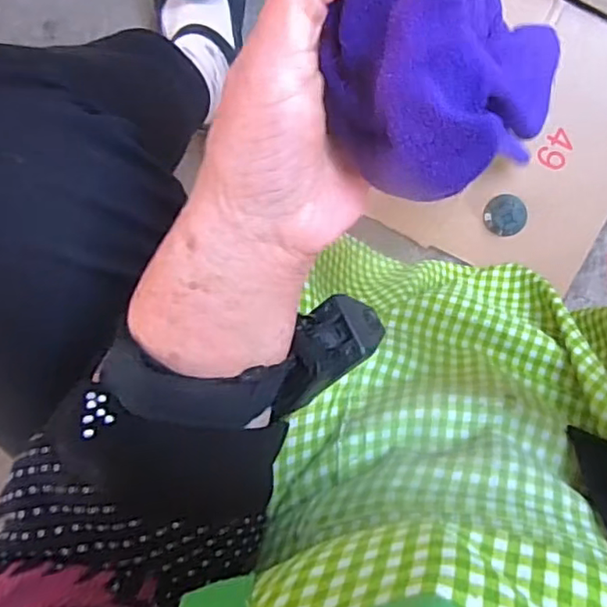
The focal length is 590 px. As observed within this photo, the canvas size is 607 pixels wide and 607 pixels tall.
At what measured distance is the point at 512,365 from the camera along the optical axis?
410 mm

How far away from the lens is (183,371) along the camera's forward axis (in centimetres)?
24.5

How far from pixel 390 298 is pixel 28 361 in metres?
0.255

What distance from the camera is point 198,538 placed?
28.1cm

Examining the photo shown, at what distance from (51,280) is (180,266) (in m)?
0.066

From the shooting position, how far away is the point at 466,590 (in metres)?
0.196

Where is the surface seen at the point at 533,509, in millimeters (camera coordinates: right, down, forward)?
(113, 95, 291)

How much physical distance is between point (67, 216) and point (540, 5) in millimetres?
508

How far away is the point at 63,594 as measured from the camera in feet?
0.855

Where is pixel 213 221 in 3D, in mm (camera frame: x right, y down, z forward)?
(-29, -31, 213)

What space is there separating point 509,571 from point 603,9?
54.6 cm

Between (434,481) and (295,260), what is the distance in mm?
147

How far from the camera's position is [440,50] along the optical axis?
16.3 cm

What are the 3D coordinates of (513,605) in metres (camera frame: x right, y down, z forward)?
(0.066, 0.089, 0.192)

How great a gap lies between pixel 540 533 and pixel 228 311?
0.177 meters

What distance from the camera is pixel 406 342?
401 millimetres

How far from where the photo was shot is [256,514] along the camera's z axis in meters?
0.309

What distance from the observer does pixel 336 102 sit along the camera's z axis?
207mm
